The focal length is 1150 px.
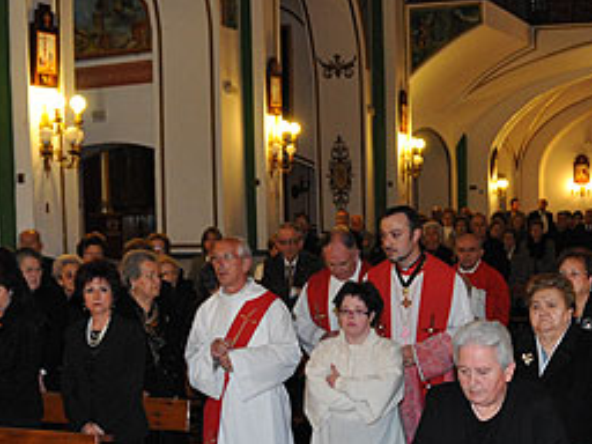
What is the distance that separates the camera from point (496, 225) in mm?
14461

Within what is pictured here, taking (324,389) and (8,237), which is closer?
(324,389)

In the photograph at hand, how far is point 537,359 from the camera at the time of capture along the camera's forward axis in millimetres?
4891

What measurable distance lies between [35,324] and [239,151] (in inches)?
299

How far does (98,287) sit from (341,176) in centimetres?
1200

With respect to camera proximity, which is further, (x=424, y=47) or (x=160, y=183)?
(x=424, y=47)

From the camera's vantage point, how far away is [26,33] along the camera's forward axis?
10.2 meters

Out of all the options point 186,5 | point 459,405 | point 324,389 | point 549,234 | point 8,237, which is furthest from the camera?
point 549,234

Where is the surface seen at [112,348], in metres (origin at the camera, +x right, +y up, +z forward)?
(-0.92, -0.63, 5.73)

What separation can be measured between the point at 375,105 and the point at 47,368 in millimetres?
11249

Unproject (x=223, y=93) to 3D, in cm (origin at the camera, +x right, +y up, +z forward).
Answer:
(-82, 145, 1324)

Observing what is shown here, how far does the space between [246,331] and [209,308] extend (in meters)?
0.27

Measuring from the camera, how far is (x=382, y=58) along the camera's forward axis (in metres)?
17.8

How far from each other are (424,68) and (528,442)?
14710mm

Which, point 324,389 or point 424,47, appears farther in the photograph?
point 424,47

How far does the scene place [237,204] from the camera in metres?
13.5

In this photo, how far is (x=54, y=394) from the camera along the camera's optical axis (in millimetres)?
6684

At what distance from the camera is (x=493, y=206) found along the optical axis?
23.4m

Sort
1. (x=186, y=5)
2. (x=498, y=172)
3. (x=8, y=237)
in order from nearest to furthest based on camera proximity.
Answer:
(x=8, y=237)
(x=186, y=5)
(x=498, y=172)

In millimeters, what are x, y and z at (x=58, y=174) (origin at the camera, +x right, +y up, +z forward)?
(-2141, 420, 10532)

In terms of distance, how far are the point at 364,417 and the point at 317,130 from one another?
12686mm

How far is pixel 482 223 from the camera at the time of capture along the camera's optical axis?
13.4 m

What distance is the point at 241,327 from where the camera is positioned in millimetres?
5881
